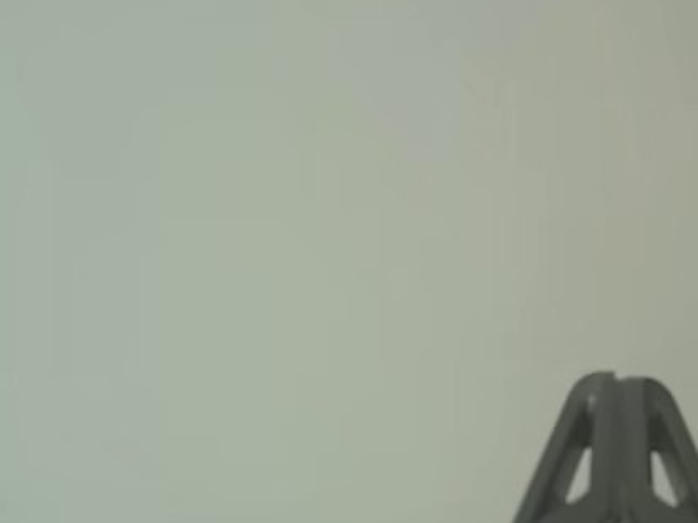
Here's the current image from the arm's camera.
The distance from the camera to the spot at pixel (165,495) comes out to 0.904 m.
Checking the spot at pixel (120,198) against the spot at pixel (479,493), the one with less depth is the spot at pixel (120,198).
Seen from the camera, the spot at pixel (609,283) lies at a depth of 0.740 m.
